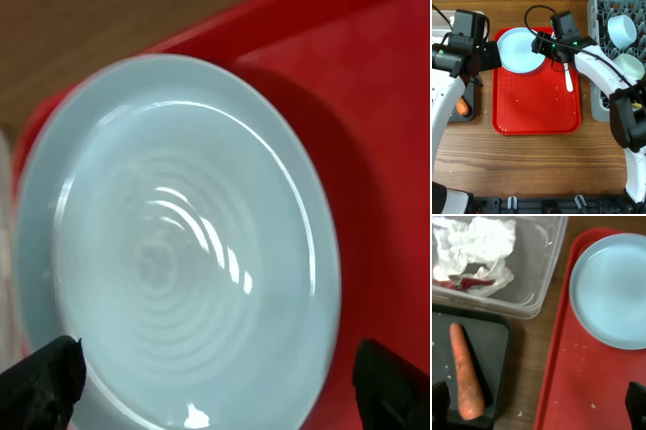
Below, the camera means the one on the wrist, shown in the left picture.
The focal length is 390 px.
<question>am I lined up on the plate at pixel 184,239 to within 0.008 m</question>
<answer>no</answer>
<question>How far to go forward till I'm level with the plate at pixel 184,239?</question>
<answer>about 85 mm</answer>
